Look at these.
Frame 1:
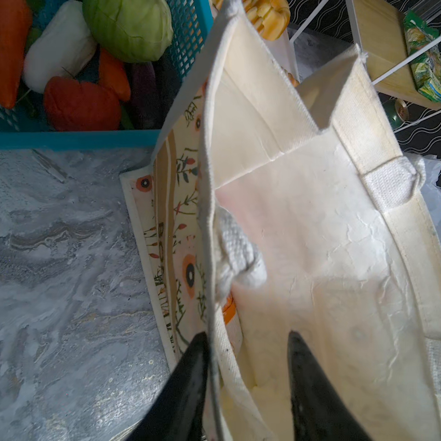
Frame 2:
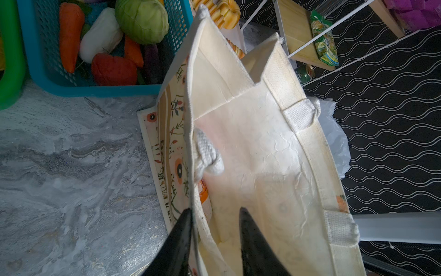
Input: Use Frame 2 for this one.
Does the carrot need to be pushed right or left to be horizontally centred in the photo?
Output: right
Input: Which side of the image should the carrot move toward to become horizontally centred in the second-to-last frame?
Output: right
